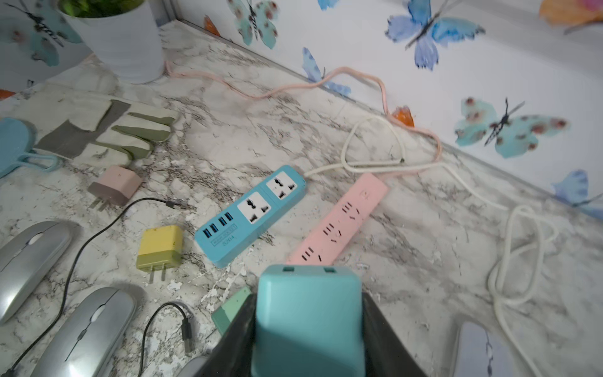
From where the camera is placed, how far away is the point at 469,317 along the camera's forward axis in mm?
273

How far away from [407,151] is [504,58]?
180 millimetres

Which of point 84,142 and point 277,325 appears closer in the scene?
point 277,325

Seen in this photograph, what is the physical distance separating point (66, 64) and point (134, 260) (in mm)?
495

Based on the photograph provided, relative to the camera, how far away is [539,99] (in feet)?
1.072

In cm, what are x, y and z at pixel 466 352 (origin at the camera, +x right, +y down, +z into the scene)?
(18.9, 17.8, 24.4)

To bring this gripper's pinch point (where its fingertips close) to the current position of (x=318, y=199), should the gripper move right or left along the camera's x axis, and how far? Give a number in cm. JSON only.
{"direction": "right", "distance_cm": 2.4}

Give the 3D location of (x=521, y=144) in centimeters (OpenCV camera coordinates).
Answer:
(39.0, -7.2, 37.6)

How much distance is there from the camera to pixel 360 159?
1.267ft

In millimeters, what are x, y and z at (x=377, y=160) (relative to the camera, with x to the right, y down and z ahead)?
(139, -47, 391)

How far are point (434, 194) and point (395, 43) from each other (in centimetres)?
25.9

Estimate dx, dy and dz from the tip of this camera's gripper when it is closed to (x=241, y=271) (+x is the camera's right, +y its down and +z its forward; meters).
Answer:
(-0.080, 0.051, 0.177)

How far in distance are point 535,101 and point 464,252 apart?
0.251 meters

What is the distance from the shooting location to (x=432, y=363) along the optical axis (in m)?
0.245

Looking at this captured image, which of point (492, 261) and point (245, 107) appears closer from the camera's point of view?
point (492, 261)

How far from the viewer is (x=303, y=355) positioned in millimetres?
72

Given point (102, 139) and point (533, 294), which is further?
point (102, 139)

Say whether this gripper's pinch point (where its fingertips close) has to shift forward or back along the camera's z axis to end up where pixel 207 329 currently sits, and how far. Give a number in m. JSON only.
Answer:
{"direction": "forward", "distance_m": 0.143}

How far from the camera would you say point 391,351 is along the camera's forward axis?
0.218ft

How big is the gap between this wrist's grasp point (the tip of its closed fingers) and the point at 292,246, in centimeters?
20.3

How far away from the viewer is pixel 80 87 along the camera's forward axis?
1.321ft

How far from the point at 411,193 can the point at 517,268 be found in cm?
17.4

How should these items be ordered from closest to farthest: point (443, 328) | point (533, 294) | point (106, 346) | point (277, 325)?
point (277, 325) < point (106, 346) < point (443, 328) < point (533, 294)

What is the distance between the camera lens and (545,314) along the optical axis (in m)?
0.285

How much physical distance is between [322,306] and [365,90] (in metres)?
0.465

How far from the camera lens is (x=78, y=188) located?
0.305 m

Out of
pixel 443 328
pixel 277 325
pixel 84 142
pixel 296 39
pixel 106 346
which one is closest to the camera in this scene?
pixel 277 325
